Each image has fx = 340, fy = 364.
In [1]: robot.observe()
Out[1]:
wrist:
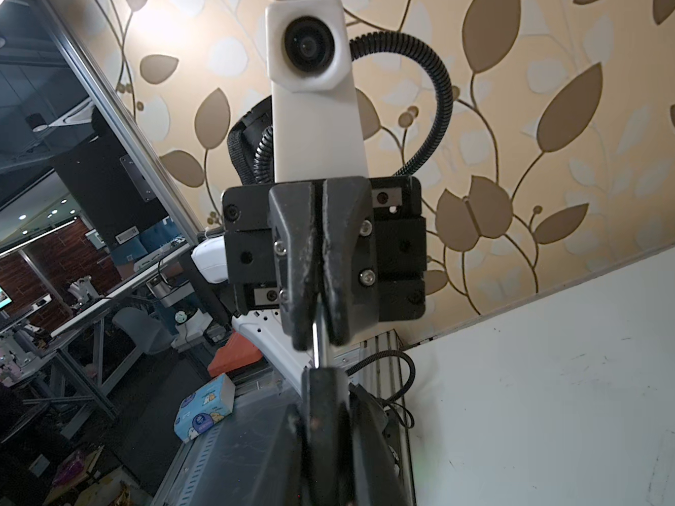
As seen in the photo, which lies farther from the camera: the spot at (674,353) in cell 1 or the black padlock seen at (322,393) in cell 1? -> The spot at (674,353) in cell 1, I'd say.
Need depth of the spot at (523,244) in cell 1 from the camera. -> 0.724 m.
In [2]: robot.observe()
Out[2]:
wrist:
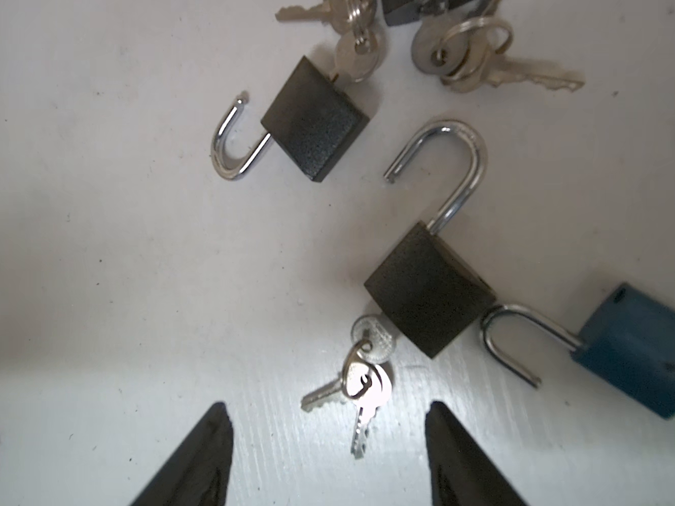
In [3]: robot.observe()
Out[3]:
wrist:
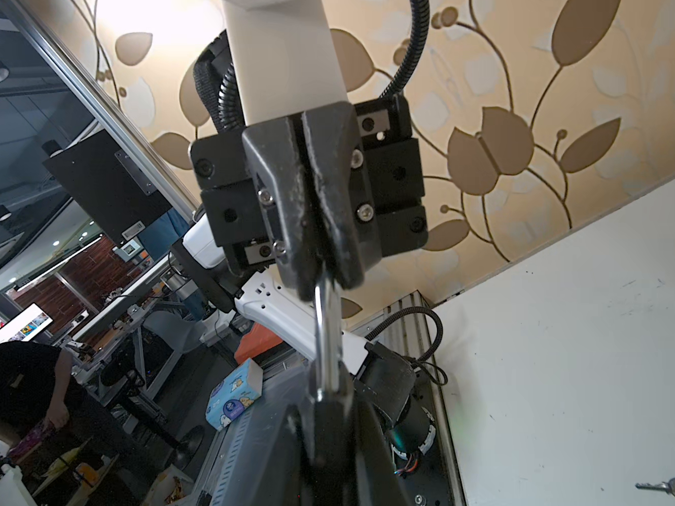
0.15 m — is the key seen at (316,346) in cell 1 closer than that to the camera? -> yes
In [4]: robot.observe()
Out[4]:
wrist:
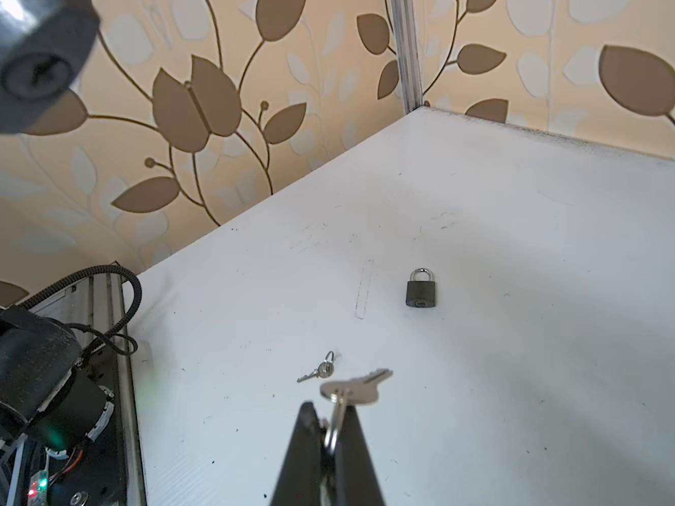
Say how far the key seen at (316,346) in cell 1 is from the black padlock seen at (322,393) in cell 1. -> Roughly 0.012 m in a straight line.
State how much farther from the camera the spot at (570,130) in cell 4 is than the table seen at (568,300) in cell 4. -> Approximately 0.216 m.
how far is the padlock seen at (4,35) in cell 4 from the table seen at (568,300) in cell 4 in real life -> Somewhere around 0.425 m.
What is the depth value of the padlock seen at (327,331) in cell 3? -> Close to 0.079 m.
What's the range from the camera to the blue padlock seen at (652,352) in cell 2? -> It's roughly 0.092 m from the lens.
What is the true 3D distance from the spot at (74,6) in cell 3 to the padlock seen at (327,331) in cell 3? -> That's roughly 0.828 m.
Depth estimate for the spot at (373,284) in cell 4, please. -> It's 0.435 m away.
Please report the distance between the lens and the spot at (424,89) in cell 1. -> It's roughly 0.618 m from the lens.
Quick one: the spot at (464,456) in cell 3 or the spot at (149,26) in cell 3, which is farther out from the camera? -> The spot at (149,26) in cell 3 is further.
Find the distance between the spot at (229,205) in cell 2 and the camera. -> 0.148 m.
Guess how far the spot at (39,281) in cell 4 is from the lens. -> I'd say 0.577 m.
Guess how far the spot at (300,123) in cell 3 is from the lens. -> It's about 0.138 m away.
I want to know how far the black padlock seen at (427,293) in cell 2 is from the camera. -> It's about 0.111 m away.
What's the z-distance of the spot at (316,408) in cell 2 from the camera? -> Around 0.146 m.
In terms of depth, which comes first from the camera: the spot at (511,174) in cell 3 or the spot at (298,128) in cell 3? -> Should be the spot at (298,128) in cell 3.
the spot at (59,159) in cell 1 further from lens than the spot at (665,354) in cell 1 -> yes
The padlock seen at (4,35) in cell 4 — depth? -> It's 0.052 m away.
